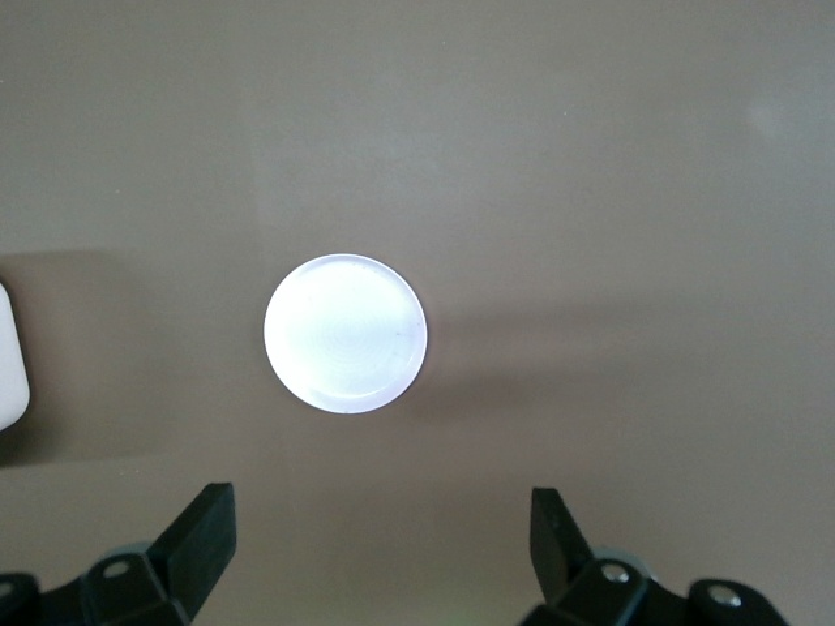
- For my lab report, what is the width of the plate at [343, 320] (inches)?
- Around 7.3in
